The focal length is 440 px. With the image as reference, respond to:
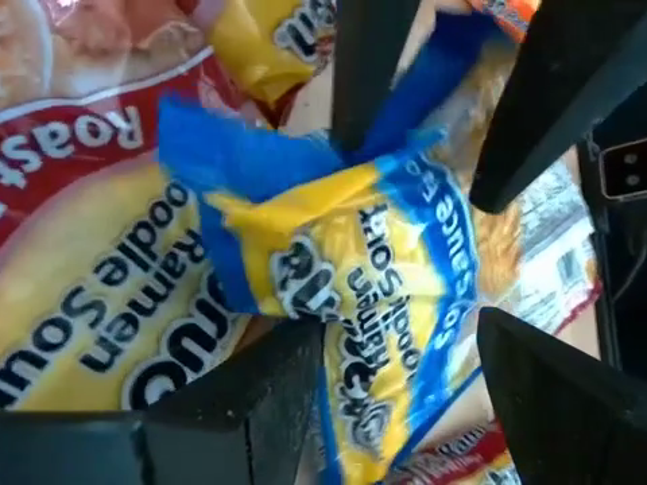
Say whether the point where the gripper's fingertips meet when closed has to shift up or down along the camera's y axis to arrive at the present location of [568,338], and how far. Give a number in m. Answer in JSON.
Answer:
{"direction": "down", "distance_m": 0.044}

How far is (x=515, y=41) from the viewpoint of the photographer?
0.107 metres

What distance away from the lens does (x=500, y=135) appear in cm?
9.6

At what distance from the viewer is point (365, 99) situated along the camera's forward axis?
89 mm

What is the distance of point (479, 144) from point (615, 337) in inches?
11.58

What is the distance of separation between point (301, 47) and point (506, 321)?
0.323 ft

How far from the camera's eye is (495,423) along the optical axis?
198 mm

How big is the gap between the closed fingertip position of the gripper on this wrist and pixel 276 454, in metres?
0.047

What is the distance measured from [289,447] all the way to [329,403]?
1.02 inches

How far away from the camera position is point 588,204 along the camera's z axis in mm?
336

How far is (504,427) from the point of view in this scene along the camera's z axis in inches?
3.48

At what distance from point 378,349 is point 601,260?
31.1 centimetres

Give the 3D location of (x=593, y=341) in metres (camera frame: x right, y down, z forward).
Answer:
(0.198, 0.073, 0.302)

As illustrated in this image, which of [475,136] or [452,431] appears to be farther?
[452,431]

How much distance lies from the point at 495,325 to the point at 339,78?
0.062 m

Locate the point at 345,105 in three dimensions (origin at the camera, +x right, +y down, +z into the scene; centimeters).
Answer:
(0.5, -2.8, 9.0)

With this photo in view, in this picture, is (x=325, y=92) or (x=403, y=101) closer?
(x=403, y=101)

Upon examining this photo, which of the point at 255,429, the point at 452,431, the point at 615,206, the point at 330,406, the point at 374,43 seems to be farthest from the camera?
the point at 615,206

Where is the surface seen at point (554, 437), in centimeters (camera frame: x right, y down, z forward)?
(3.8, 3.2, 6.9)

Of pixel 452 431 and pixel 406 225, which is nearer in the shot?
pixel 406 225

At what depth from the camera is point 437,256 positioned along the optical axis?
101 millimetres

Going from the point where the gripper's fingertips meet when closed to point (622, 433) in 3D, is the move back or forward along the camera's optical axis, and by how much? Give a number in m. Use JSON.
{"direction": "back", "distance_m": 0.055}

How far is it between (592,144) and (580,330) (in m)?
0.164

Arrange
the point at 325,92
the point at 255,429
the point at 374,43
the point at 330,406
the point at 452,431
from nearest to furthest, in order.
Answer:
1. the point at 255,429
2. the point at 374,43
3. the point at 330,406
4. the point at 325,92
5. the point at 452,431

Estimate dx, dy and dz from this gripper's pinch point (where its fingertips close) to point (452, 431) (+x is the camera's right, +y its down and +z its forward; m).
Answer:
(0.039, 0.065, 0.082)

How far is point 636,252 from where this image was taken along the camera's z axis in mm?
314

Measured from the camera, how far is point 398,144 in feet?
0.329
